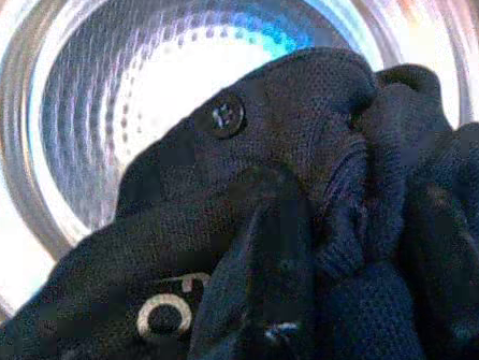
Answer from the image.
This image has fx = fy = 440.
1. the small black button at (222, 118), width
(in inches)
0.5 inches
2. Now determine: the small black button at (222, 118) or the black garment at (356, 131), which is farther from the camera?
the small black button
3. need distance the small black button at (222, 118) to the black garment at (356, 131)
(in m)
0.038 meters
